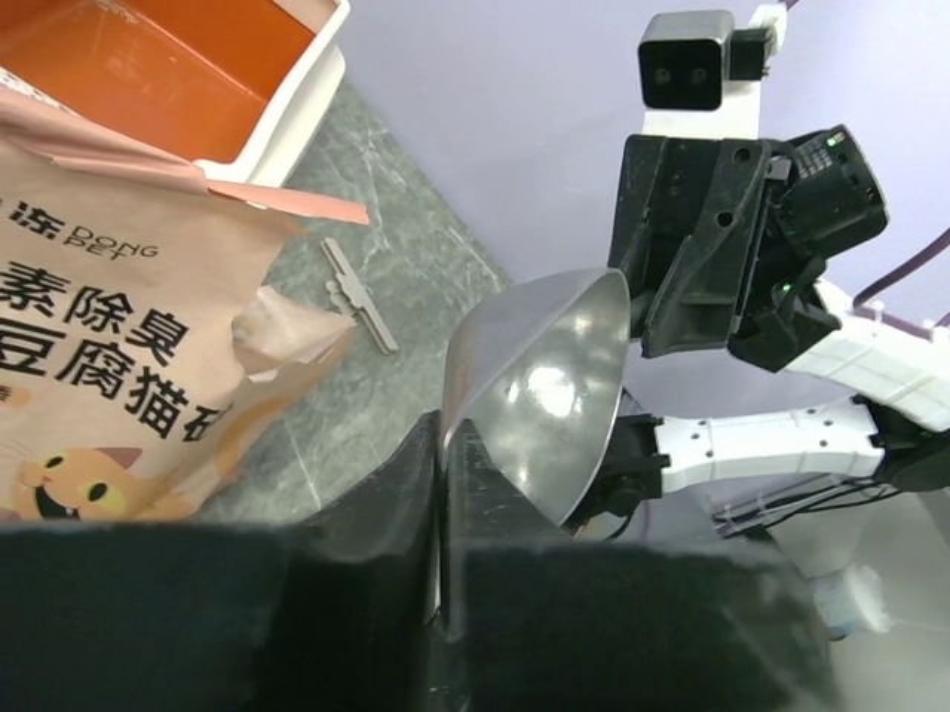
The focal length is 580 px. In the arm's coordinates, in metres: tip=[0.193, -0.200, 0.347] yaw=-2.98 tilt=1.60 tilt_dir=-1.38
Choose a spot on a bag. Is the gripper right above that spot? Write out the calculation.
Bag: pixel (150, 355)
Going straight down, the gripper lands at: (129, 676)
Error right in the image ≈ -0.070 m, after correcting for the viewing angle (in raw pixels, the point is right of the landing spot)
Error up in the image ≈ 0.093 m
Image right, in the arm's axes = (cos(yaw), sin(yaw)) = (cos(-2.98), sin(-2.98)) = (-0.987, -0.161)
Image up, in the arm's axes = (-sin(yaw), cos(yaw)) = (0.161, -0.987)
Move = error right × image right + error up × image up = -0.070 × (-0.987, -0.161) + 0.093 × (0.161, -0.987) = (0.084, -0.081) m
Target = tip + move = (0.193, -0.200) + (0.084, -0.081) = (0.277, -0.281) m
Length of the move = √(0.084² + (-0.081)²) = 0.117 m
Lined up (within 0.02 m)? 0.117 ≥ 0.02, so no
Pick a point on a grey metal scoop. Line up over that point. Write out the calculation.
Grey metal scoop: pixel (555, 355)
Going straight down, the gripper lands at: (129, 676)
Error right in the image ≈ 0.043 m
Error up in the image ≈ 0.050 m
Image right, in the arm's axes = (cos(yaw), sin(yaw)) = (cos(-2.98), sin(-2.98)) = (-0.987, -0.161)
Image up, in the arm's axes = (-sin(yaw), cos(yaw)) = (0.161, -0.987)
Move = error right × image right + error up × image up = 0.043 × (-0.987, -0.161) + 0.050 × (0.161, -0.987) = (-0.034, -0.056) m
Target = tip + move = (0.193, -0.200) + (-0.034, -0.056) = (0.159, -0.256) m
Length of the move = √((-0.034)² + (-0.056)²) = 0.066 m
Lined up already (within 0.02 m)? 0.066 ≥ 0.02, so no
